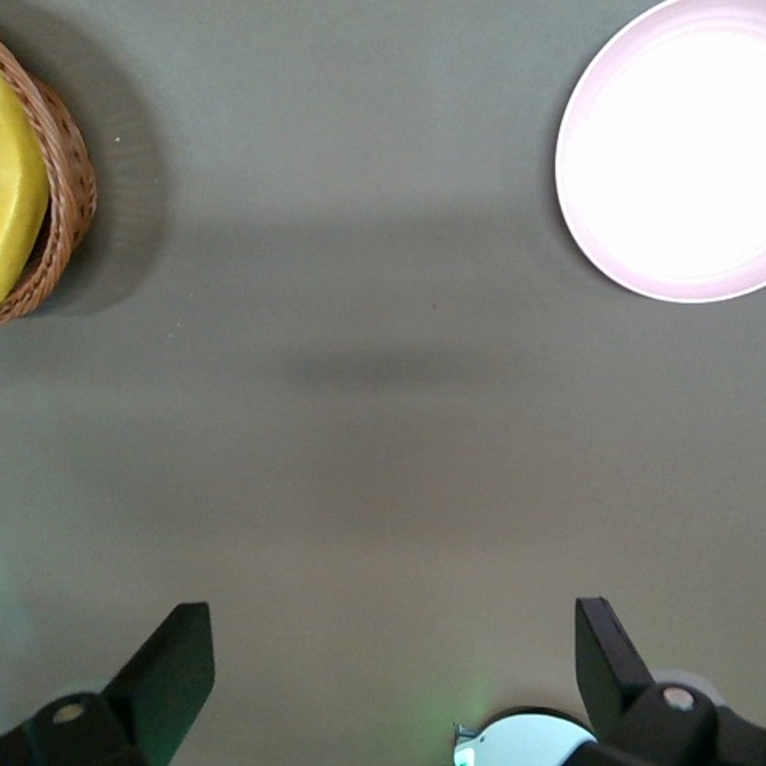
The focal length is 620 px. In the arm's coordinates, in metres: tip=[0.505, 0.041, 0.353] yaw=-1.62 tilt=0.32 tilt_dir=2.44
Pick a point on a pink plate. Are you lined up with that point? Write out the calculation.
Pink plate: at (712, 155)
Where the gripper would land: (504, 301)
Gap right in the picture ≈ 0.139 m
Gap up in the picture ≈ 0.109 m
Picture right, in the arm's axes = (cos(yaw), sin(yaw)) = (cos(-1.62), sin(-1.62)) = (-0.049, -0.999)
Picture up, in the arm's axes = (-sin(yaw), cos(yaw)) = (0.999, -0.049)
Move = gap right × picture right + gap up × picture up = 0.139 × (-0.049, -0.999) + 0.109 × (0.999, -0.049) = (0.102, -0.144) m
Target = tip + move = (0.505, 0.041) + (0.102, -0.144) = (0.607, -0.103) m
Distance to move = √(0.102² + (-0.144)²) = 0.176 m
Lined up (within 0.02 m)? 0.176 ≥ 0.02, so no
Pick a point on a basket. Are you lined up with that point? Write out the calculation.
Basket: at (56, 238)
Where the gripper would land: (504, 301)
Gap right in the picture ≈ -0.333 m
Gap up in the picture ≈ 0.054 m
Picture right, in the arm's axes = (cos(yaw), sin(yaw)) = (cos(-1.62), sin(-1.62)) = (-0.049, -0.999)
Picture up, in the arm's axes = (-sin(yaw), cos(yaw)) = (0.999, -0.049)
Move = gap right × picture right + gap up × picture up = -0.333 × (-0.049, -0.999) + 0.054 × (0.999, -0.049) = (0.070, 0.330) m
Target = tip + move = (0.505, 0.041) + (0.070, 0.330) = (0.575, 0.371) m
Distance to move = √(0.070² + 0.330²) = 0.337 m
Lined up (within 0.02 m)? 0.337 ≥ 0.02, so no
